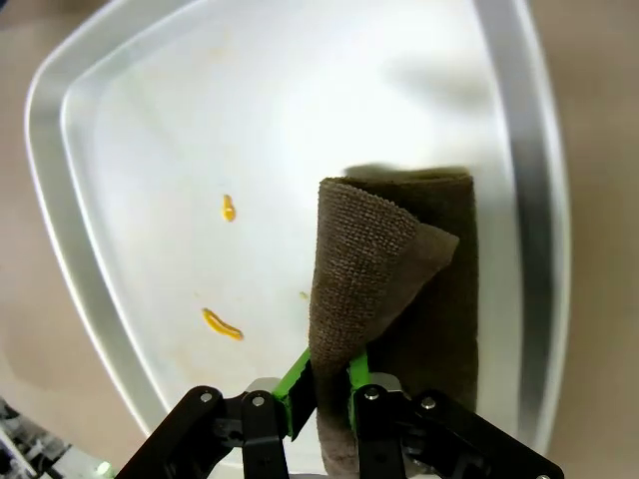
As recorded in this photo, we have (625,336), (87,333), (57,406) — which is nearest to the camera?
(625,336)

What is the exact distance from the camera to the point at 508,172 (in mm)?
137

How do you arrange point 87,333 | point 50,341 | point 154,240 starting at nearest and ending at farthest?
point 154,240 < point 87,333 < point 50,341

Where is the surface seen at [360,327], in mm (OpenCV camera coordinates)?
(14, 27, 118)

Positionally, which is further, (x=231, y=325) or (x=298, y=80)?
(x=231, y=325)

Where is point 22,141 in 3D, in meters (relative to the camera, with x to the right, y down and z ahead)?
(-0.259, -0.092, 0.230)

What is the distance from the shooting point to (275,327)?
0.20 m

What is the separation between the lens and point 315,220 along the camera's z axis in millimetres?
173

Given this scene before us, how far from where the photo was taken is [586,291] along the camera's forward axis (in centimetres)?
14.2

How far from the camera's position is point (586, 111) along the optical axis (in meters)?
0.12

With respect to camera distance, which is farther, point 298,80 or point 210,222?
point 210,222

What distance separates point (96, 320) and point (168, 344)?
0.197 feet

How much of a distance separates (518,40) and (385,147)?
73 millimetres

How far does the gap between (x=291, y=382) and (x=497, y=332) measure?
0.361 feet

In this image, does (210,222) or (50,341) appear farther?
(50,341)

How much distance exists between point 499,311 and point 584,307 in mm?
47

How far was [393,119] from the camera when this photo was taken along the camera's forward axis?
5.74 inches

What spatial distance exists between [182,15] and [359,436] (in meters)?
0.20

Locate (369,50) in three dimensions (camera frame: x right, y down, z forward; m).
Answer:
(0.021, -0.083, 0.138)

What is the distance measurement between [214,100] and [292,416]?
147 mm

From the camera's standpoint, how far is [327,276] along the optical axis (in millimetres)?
118

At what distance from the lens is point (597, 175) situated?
4.91 inches

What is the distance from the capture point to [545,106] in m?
0.10
